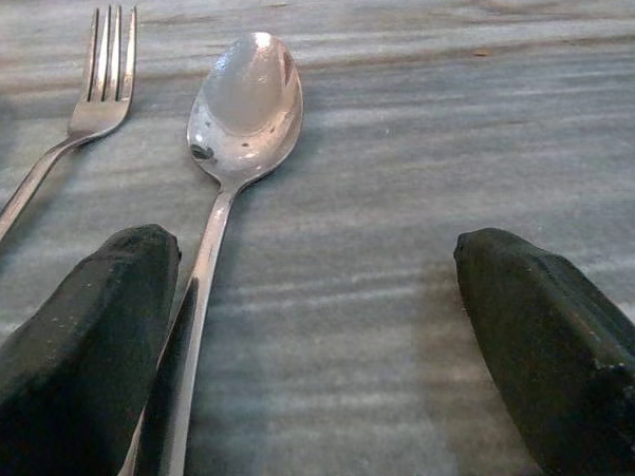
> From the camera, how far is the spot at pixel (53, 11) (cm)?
28.0 centimetres
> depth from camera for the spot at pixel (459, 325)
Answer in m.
0.094 metres
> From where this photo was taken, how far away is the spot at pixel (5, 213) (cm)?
12.6 centimetres
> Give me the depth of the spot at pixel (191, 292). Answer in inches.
4.1 inches
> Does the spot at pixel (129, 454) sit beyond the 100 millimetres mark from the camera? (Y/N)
N
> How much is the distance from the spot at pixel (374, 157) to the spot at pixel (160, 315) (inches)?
3.2 inches
